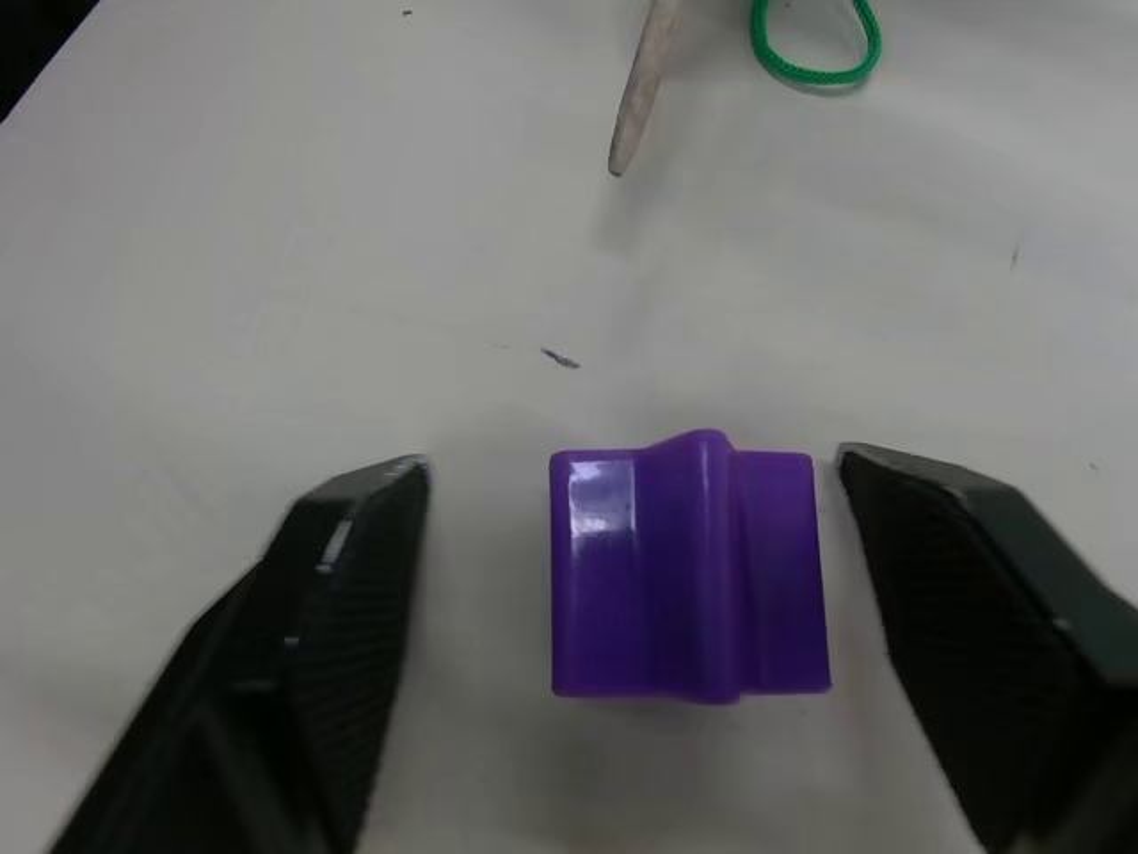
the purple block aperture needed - 1.3 inches
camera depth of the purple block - 3.1 inches
